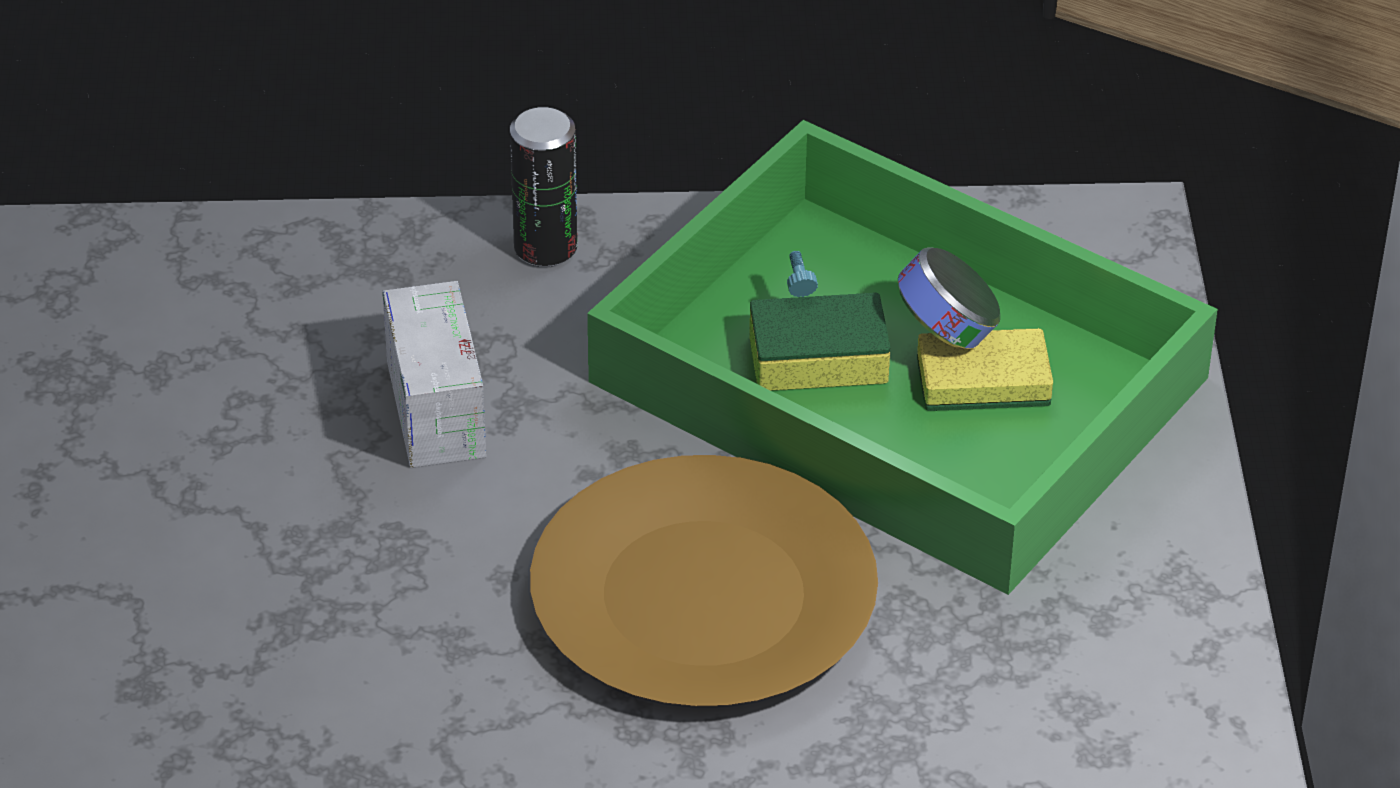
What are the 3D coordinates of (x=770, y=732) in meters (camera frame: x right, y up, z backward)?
(0.052, -0.248, -2.787)

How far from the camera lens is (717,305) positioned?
3.123 metres

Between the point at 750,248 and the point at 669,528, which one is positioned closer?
the point at 669,528

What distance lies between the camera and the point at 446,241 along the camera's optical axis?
3.184 m

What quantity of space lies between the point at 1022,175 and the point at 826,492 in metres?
1.490

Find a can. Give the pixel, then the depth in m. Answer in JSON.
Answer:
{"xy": [949, 298], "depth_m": 2.993}

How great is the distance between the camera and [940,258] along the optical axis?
9.953 feet

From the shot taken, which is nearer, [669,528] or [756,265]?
[669,528]

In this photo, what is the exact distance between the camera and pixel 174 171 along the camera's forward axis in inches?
171.68

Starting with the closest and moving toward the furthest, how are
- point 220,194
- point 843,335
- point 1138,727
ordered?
point 1138,727, point 843,335, point 220,194

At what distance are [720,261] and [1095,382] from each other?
32.7 cm

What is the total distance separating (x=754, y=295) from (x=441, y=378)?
0.316m

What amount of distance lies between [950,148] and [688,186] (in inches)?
12.26

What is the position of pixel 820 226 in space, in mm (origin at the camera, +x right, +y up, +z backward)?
(101, 141, -3197)

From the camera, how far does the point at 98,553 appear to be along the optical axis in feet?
9.565

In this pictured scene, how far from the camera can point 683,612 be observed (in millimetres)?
2869

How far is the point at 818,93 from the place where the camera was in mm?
4473

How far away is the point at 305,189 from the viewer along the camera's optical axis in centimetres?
433.9
